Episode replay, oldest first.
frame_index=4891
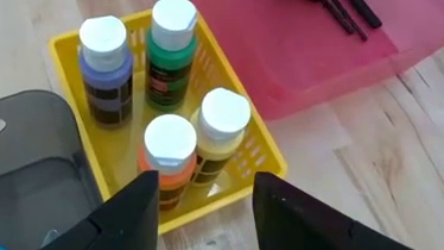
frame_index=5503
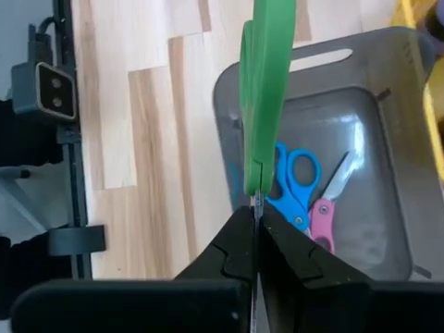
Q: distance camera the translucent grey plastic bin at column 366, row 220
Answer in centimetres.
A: It's about 25.1 cm away.
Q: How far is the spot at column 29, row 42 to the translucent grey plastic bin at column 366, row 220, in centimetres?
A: They're about 33.6 cm apart.
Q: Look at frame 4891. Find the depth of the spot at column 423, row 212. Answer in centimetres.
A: About 32.5 cm from the camera.
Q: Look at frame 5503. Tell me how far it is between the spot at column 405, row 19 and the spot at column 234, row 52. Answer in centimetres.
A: 13.9 cm or so.
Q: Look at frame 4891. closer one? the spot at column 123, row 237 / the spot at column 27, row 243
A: The spot at column 123, row 237, it seems.
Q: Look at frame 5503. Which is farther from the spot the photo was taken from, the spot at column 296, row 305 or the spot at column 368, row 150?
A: the spot at column 368, row 150
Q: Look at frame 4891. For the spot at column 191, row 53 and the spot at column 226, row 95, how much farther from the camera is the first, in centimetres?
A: About 4.2 cm.
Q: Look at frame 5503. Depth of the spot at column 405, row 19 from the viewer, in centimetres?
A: I'd estimate 20.3 cm.
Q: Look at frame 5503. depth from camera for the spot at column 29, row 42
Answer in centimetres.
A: Its depth is about 27.3 cm.
